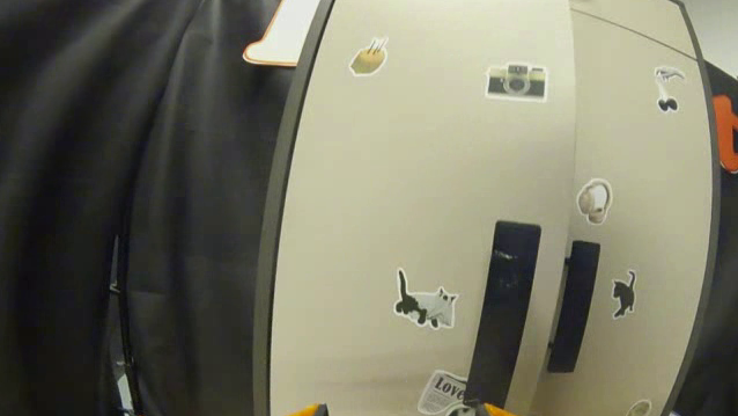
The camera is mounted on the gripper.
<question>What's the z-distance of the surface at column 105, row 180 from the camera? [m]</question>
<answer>About 0.566 m from the camera.</answer>
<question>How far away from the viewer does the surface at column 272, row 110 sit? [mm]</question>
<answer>I'd say 726 mm.</answer>
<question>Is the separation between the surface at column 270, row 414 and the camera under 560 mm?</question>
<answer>yes</answer>
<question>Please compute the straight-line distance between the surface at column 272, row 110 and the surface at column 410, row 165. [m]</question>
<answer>Close to 0.572 m.</answer>
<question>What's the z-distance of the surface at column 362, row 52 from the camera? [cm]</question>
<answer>Approximately 26.3 cm.</answer>
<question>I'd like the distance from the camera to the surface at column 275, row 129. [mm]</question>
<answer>Its depth is about 723 mm.</answer>
